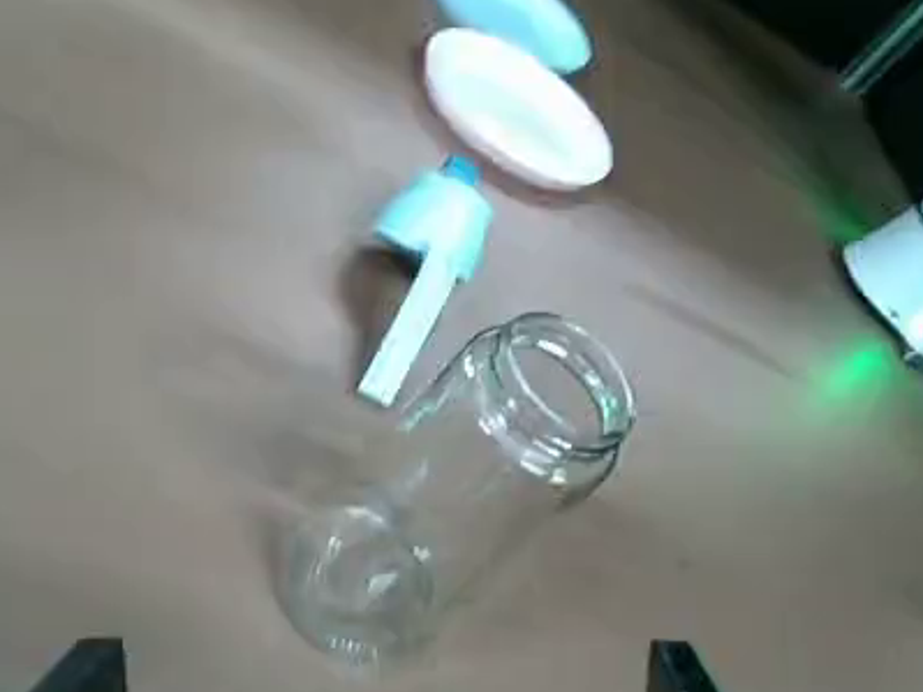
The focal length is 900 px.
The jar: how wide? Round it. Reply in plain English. roughly 7 centimetres
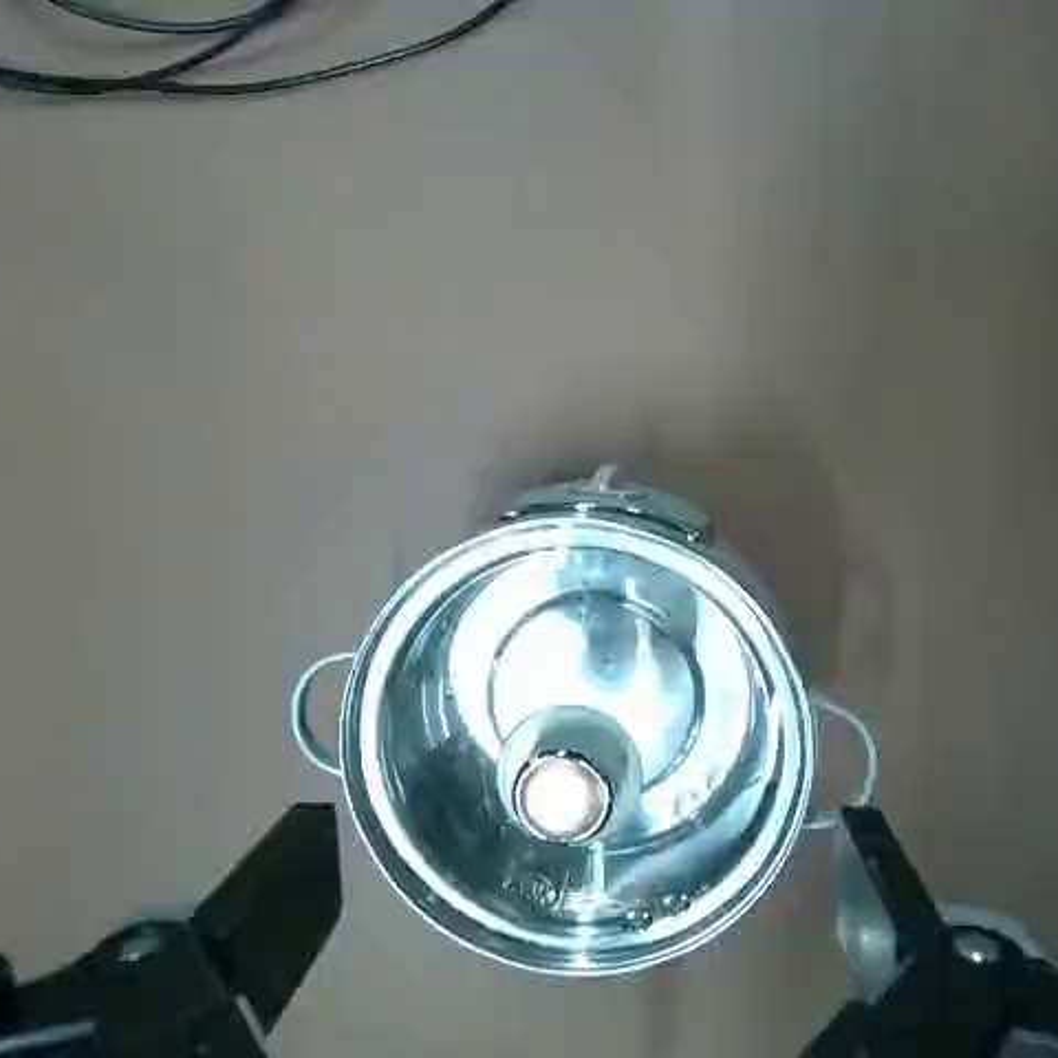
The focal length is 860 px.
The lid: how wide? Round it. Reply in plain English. roughly 23 centimetres
